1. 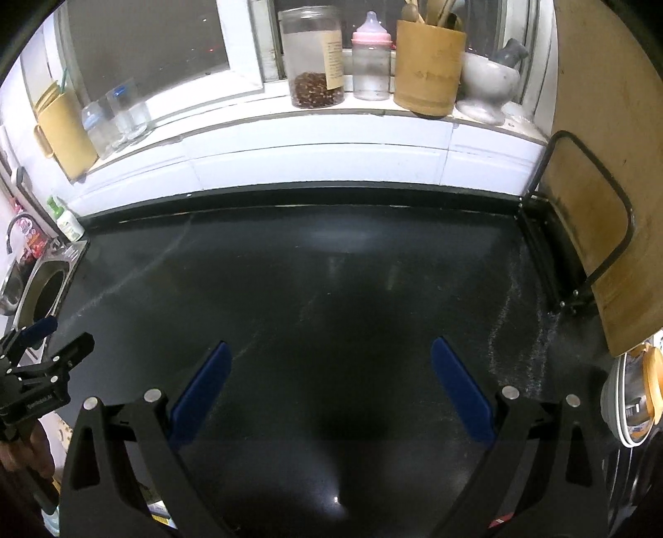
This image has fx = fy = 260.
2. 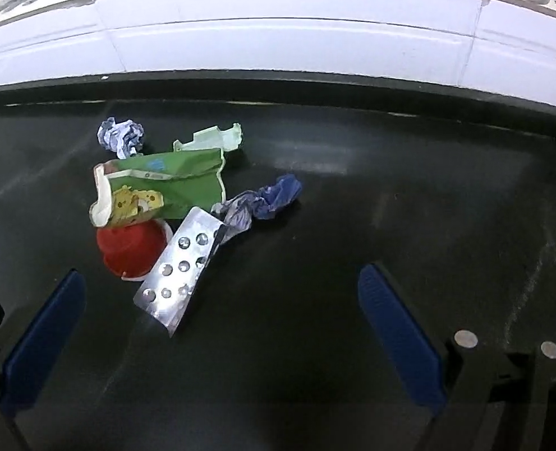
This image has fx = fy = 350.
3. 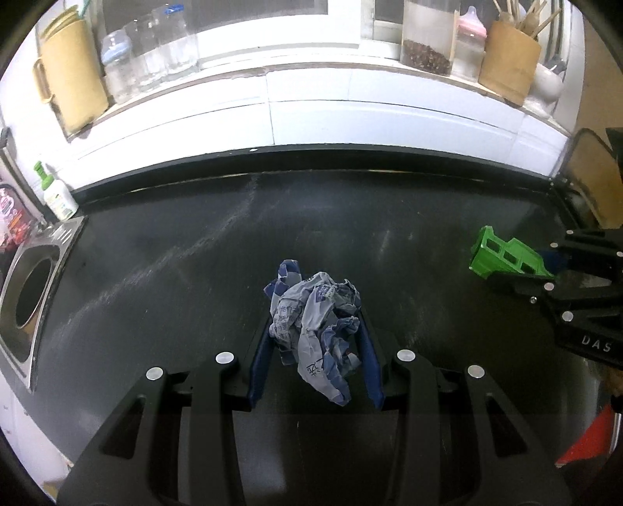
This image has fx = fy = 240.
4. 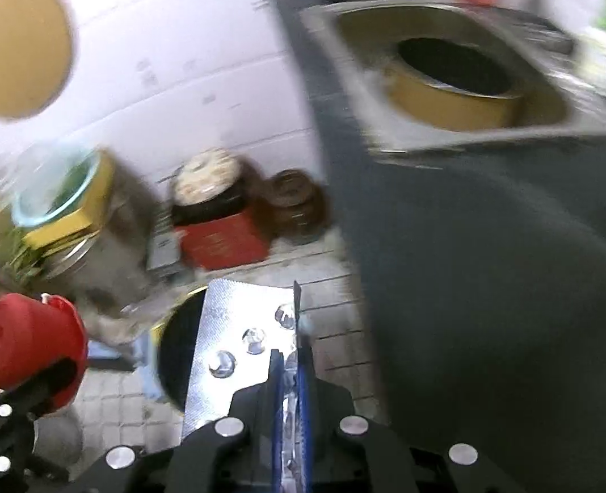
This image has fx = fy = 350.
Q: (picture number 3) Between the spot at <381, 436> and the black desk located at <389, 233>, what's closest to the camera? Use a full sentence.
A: In the depth comparison of the spot at <381, 436> and the black desk located at <389, 233>, the closer one is the spot at <381, 436>.
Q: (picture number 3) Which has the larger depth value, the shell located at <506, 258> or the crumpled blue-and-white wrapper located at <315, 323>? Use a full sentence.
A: Between the shell located at <506, 258> and the crumpled blue-and-white wrapper located at <315, 323>, the more distant from the lens is the shell.
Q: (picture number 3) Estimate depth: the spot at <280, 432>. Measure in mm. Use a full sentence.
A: In camera coordinates, the spot at <280, 432> has a depth of 166 mm.
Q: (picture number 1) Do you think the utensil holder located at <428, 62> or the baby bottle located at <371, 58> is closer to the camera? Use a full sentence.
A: Of the utensil holder located at <428, 62> and the baby bottle located at <371, 58>, nearest the camera position is the utensil holder.
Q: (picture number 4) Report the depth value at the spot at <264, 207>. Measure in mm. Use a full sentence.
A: The spot at <264, 207> appears at a camera distance of 1142 mm.
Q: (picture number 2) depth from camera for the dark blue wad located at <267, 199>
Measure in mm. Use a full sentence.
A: The estimated depth of the dark blue wad located at <267, 199> from the camera is 322 mm.
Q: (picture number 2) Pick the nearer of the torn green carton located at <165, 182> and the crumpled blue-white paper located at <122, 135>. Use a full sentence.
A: Comparing the torn green carton located at <165, 182> and the crumpled blue-white paper located at <122, 135>, the smaller distance from the camera belongs to the torn green carton.
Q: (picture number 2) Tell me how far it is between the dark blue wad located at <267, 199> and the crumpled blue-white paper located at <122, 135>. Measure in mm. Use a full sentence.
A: From the dark blue wad located at <267, 199> to the crumpled blue-white paper located at <122, 135> it is 194 mm.
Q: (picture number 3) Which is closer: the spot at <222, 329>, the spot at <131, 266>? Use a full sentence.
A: Looking at the spot at <222, 329> and the spot at <131, 266>, the camera sits closer to the spot at <222, 329>.
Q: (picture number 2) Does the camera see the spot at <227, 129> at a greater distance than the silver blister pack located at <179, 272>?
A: yes
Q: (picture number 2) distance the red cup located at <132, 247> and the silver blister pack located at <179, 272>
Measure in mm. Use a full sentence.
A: The silver blister pack located at <179, 272> lies at a distance from the red cup located at <132, 247> of about 48 mm.
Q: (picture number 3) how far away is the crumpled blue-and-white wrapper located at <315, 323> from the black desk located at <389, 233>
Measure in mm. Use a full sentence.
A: The real-world distance between the black desk located at <389, 233> and the crumpled blue-and-white wrapper located at <315, 323> is approximately 229 mm.
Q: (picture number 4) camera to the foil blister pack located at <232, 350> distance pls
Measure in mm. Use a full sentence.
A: The distance between the lens and the foil blister pack located at <232, 350> is 127 mm.
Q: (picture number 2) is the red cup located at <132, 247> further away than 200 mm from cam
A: yes
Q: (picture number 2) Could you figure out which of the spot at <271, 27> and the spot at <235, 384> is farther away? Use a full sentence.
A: Ranking the spot at <271, 27> and the spot at <235, 384> by depth, the farther comes out as the spot at <271, 27>.
